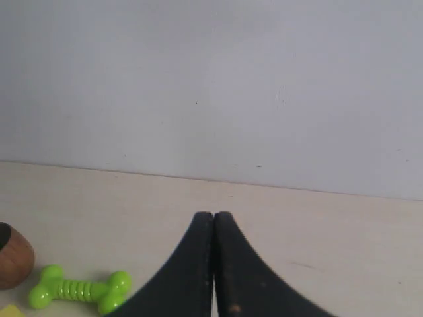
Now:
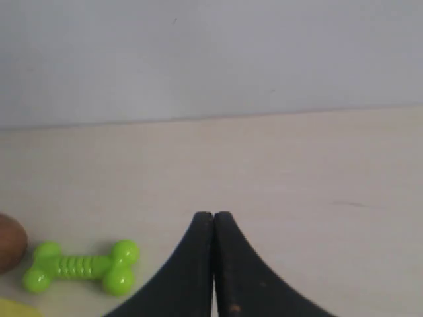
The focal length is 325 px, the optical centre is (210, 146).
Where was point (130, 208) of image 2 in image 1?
[127, 246]
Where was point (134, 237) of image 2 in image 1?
[128, 271]
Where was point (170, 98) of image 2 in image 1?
[174, 160]
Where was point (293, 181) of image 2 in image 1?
[264, 241]
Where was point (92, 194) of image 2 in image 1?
[95, 230]
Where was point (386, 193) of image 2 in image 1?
[335, 260]
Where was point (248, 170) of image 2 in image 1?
hidden
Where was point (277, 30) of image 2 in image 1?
[265, 125]
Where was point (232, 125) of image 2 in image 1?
[221, 189]
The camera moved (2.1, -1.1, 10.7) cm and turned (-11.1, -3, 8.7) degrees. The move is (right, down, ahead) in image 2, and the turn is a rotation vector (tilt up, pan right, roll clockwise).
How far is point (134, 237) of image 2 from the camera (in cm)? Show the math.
Match in image 1: (128, 271)
Lens distortion: small
With the camera's turn undone = (128, 271) rotated by (11.1, 3, -8.7) degrees = (164, 211)
Parallax in x = 164 - 134 = 30 px
Pixels from centre = 164 - 210 = -46 px
Depth = (focal length * move right - pixels from centre * move ahead) / parallax = (325 * 2.1 - (-46) * 10.7) / 30 = (682.5 - (-492.2)) / 30 = 1174.7 / 30 = 39.2 cm
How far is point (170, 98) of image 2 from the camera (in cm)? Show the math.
Match in image 1: (174, 160)
Lens distortion: small
With the camera's turn undone = (174, 160) rotated by (11.1, 3, -8.7) degrees = (189, 101)
Parallax in x = 189 - 170 = 19 px
Pixels from centre = 189 - 210 = -21 px
Depth = (focal length * move right - pixels from centre * move ahead) / parallax = (325 * 2.1 - (-21) * 10.7) / 19 = (682.5 - (-224.7)) / 19 = 907.2 / 19 = 47.7 cm
